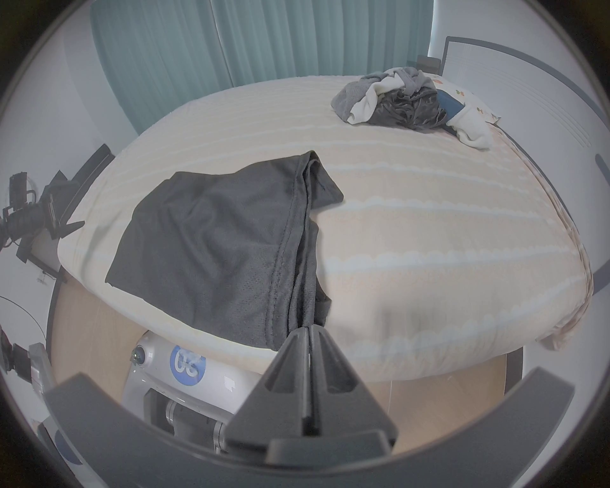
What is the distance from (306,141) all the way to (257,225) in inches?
8.31

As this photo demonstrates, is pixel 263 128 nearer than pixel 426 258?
No

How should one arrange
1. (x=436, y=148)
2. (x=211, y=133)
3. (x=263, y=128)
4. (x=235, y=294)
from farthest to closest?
(x=211, y=133), (x=263, y=128), (x=436, y=148), (x=235, y=294)

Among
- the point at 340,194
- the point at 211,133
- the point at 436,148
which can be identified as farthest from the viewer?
the point at 211,133

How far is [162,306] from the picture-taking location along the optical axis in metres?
0.130

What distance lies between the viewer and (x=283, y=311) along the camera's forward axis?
11.3cm

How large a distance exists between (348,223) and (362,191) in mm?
56

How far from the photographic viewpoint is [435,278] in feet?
0.434

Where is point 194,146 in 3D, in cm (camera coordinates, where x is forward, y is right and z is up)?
(32.7, -27.6, 24.3)

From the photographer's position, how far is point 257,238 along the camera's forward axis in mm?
144

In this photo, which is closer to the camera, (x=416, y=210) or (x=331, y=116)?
(x=416, y=210)

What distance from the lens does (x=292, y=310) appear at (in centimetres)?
11.4

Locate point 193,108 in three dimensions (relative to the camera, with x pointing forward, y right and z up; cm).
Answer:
(66.9, -64.6, 78.7)

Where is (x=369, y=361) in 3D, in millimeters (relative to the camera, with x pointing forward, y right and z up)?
(111, 52, -94)

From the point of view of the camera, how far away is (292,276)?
125 mm

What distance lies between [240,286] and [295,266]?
4.9cm

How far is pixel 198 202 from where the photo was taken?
16.7 centimetres

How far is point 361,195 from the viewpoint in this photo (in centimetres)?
19.2

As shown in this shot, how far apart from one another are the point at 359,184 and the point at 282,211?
0.115 metres

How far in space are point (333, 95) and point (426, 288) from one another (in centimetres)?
63.3

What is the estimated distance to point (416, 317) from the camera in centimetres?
11.9

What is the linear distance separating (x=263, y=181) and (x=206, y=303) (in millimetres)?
134

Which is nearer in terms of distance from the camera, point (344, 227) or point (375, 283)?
point (375, 283)
